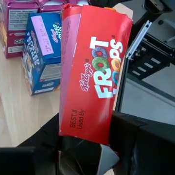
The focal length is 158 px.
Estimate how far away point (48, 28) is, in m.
0.19
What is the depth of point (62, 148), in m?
0.07
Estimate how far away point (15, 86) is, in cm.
27.8
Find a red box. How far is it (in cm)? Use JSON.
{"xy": [94, 73], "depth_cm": 7.3}
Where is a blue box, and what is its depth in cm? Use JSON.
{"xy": [43, 50], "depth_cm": 17.8}
